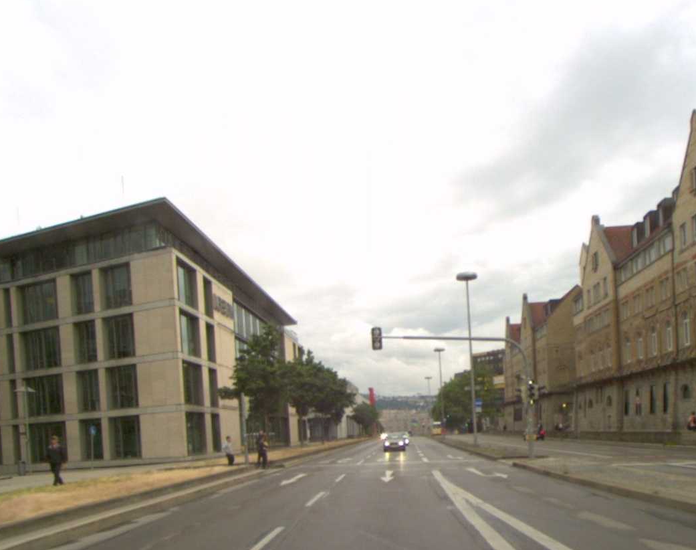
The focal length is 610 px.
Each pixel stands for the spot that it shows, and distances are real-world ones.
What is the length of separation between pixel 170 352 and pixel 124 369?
6.55m

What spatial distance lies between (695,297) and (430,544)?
40.9 metres

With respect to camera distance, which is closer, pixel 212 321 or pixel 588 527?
pixel 588 527

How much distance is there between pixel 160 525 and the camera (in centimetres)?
1099

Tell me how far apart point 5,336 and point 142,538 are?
47585 mm

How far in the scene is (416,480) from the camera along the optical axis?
1796 cm

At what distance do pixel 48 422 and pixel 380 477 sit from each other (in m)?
37.5

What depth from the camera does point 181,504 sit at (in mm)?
13928

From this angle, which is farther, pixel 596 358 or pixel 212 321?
pixel 596 358

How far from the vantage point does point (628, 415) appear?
52.6 meters

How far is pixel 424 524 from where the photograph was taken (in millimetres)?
9647

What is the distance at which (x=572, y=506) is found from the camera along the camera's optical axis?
1102cm

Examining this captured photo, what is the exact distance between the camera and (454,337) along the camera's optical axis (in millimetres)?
26154

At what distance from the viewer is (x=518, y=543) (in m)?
7.70

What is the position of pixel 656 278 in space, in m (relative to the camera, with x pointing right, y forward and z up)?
(24.55, 48.87, -0.36)

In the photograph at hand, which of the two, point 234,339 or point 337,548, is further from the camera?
point 234,339

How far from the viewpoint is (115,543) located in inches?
371

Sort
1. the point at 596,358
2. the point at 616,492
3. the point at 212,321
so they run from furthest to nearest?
the point at 596,358, the point at 212,321, the point at 616,492

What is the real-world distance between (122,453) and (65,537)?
38.1m

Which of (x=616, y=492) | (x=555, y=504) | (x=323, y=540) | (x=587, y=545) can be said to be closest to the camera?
(x=587, y=545)

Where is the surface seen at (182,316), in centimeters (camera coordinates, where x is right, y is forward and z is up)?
(-1156, 4406, -312)

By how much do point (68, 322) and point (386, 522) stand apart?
43461 mm

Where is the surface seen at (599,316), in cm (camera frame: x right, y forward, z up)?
(2551, 6155, -420)
